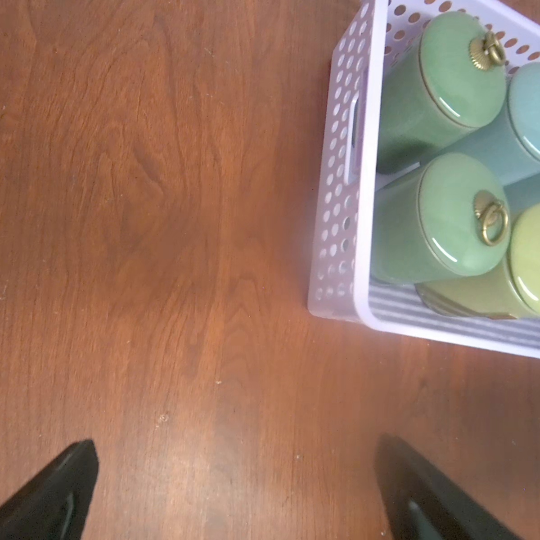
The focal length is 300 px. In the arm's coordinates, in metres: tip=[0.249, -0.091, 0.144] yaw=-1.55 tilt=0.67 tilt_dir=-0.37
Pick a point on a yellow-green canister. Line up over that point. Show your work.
Yellow-green canister: pixel (534, 285)
Spot straight below the gripper: (187, 374)
Error right in the image ≈ 0.227 m
Error up in the image ≈ 0.059 m
Image right, in the arm's axes = (cos(yaw), sin(yaw)) = (cos(-1.55), sin(-1.55)) = (0.021, -1.000)
Image up, in the arm's axes = (-sin(yaw), cos(yaw)) = (1.000, 0.021)
Move = error right × image right + error up × image up = 0.227 × (0.021, -1.000) + 0.059 × (1.000, 0.021) = (0.064, -0.226) m
Target = tip + move = (0.249, -0.091) + (0.064, -0.226) = (0.313, -0.317) m
Distance to move = √(0.064² + (-0.226)²) = 0.235 m
Lined up already (within 0.02 m)? 0.235 ≥ 0.02, so no
